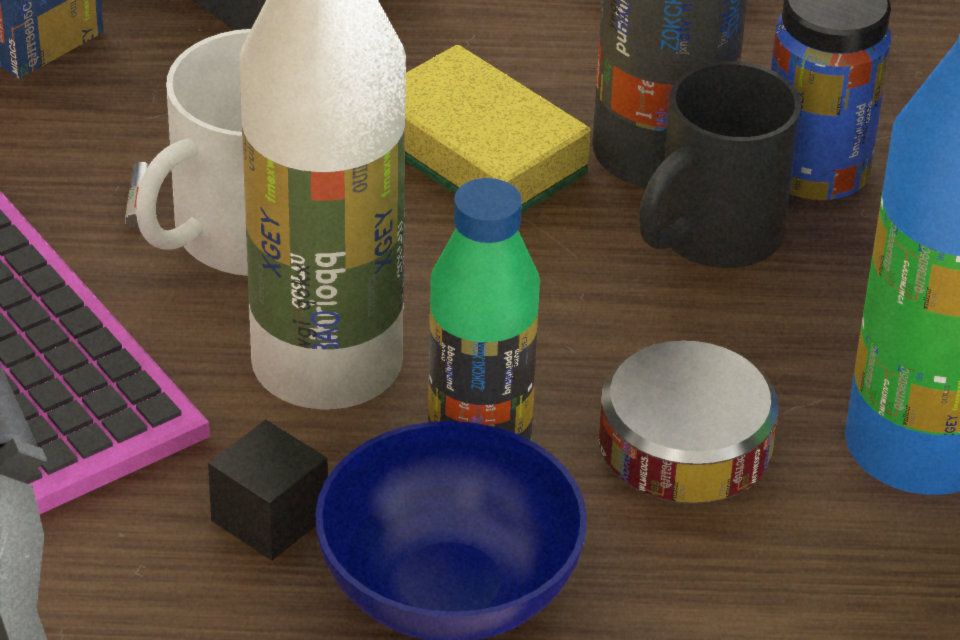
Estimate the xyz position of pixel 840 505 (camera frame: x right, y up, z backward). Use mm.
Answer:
(172, -89, -1337)

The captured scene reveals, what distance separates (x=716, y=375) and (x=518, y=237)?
0.474 feet

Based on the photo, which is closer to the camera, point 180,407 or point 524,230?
point 180,407

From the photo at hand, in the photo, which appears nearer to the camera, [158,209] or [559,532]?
[559,532]

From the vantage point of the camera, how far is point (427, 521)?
4.307 ft

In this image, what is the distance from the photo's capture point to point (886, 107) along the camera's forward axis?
5.152 feet

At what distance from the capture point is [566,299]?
1.44 metres

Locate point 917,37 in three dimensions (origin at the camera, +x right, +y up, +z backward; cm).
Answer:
(25.3, 16.3, -162.0)

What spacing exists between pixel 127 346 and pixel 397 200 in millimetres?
167

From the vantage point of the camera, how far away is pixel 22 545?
94.4 centimetres

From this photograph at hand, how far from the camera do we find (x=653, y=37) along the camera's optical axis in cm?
144.6

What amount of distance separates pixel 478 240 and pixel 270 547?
17.6 cm

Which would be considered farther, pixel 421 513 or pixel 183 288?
pixel 183 288

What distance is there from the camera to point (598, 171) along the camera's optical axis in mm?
1521

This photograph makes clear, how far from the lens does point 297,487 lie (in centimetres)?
128.8

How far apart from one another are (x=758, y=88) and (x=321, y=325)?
280mm

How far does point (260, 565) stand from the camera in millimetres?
1299
